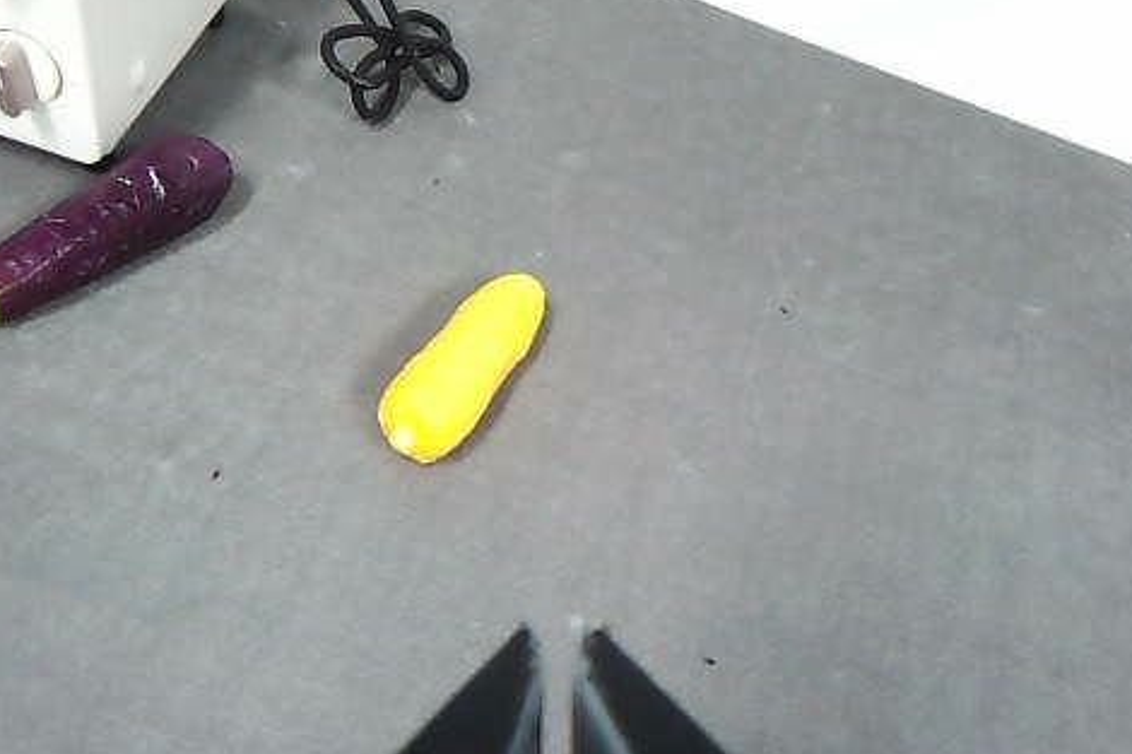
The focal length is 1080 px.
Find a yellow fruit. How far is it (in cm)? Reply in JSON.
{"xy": [463, 367], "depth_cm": 52.1}
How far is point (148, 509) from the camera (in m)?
0.48
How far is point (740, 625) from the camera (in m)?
0.53
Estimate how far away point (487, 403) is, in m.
0.53
